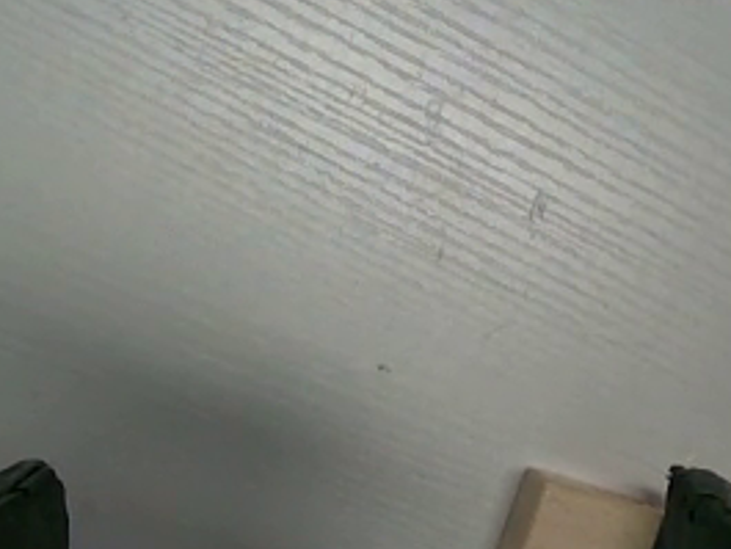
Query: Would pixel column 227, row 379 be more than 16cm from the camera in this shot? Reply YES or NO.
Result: YES
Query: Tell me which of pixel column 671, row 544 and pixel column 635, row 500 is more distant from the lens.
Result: pixel column 635, row 500
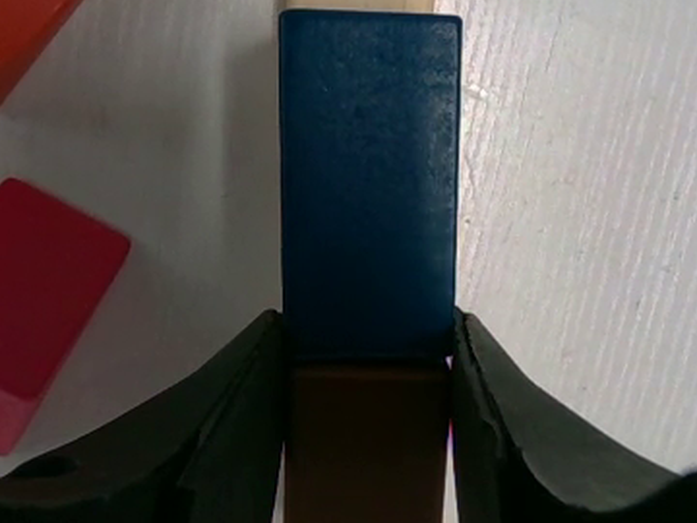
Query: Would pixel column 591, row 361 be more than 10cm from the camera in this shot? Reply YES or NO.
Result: YES
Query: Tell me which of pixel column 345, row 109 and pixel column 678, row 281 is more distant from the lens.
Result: pixel column 678, row 281
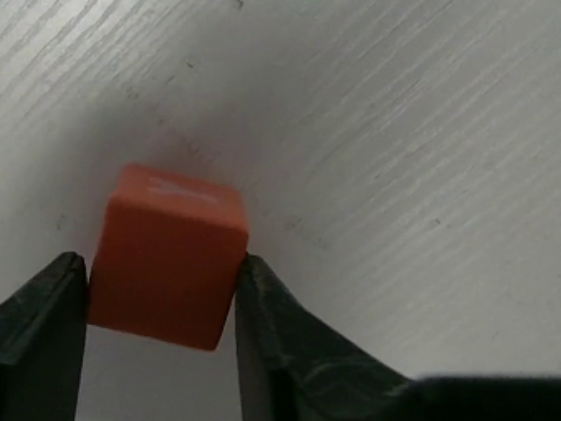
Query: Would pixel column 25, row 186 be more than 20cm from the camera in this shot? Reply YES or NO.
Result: NO
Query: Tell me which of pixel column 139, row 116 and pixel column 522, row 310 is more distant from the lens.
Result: pixel column 522, row 310
